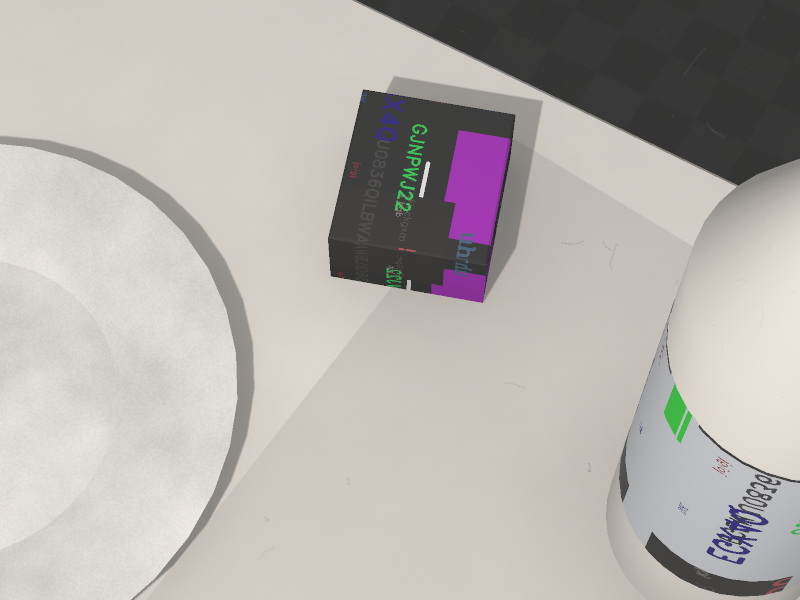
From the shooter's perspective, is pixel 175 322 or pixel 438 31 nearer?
pixel 175 322

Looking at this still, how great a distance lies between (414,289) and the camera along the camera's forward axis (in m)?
0.64

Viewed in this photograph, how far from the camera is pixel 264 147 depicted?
67.1 cm

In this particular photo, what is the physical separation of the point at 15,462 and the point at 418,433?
0.14 meters

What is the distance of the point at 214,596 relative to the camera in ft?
1.96

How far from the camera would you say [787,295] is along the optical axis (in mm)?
407

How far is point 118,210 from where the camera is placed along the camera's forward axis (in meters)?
0.64

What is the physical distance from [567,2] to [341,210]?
3.057 ft

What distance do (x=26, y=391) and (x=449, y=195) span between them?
16.6 centimetres

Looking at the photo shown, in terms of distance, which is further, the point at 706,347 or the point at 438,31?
the point at 438,31

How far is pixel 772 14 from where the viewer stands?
150.8cm

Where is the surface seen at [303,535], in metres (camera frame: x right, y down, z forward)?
(-0.033, 0.081, 0.606)

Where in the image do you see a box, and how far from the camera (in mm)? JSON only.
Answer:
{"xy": [421, 195], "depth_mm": 626}

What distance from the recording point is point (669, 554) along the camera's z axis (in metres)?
0.55

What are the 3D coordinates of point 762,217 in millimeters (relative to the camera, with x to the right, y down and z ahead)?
(86, -20, 415)

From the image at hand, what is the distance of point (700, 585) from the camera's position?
0.56 m

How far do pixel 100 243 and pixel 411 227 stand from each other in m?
0.12

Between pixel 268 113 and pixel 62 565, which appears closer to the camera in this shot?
pixel 62 565
